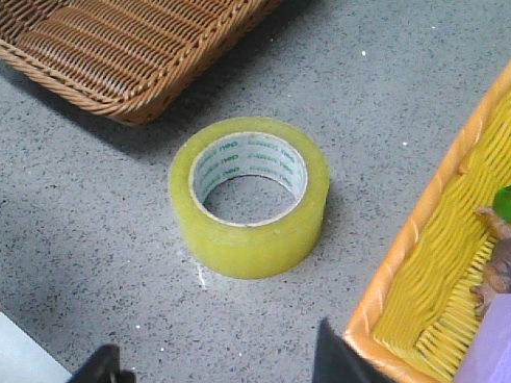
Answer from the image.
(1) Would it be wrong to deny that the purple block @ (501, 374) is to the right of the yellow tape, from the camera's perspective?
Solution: yes
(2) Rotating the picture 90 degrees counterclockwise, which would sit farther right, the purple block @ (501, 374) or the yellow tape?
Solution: the purple block
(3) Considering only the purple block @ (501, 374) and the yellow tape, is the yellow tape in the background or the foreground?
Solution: the background
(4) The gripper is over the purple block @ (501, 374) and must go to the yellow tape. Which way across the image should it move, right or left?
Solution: left
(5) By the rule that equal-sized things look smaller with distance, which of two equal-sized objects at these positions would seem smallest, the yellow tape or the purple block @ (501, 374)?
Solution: the yellow tape
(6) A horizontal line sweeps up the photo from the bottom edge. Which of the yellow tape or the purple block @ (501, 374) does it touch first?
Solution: the purple block
